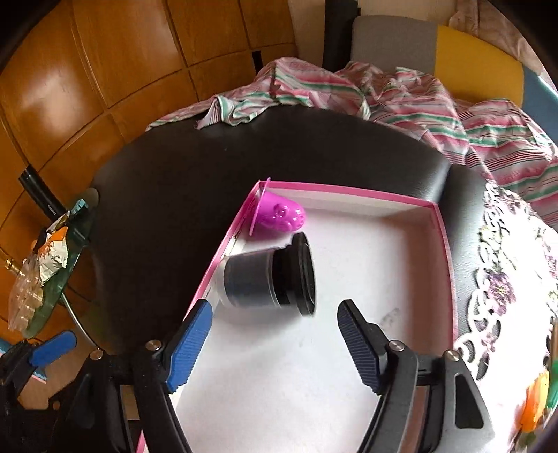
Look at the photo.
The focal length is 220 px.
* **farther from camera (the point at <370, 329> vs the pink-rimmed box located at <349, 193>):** the pink-rimmed box located at <349, 193>
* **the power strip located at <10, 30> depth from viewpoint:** power strip not found
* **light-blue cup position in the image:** light-blue cup not found
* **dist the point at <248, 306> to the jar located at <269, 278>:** 3.2 cm
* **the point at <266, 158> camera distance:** 31.2 cm
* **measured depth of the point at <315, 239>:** 19.9 cm
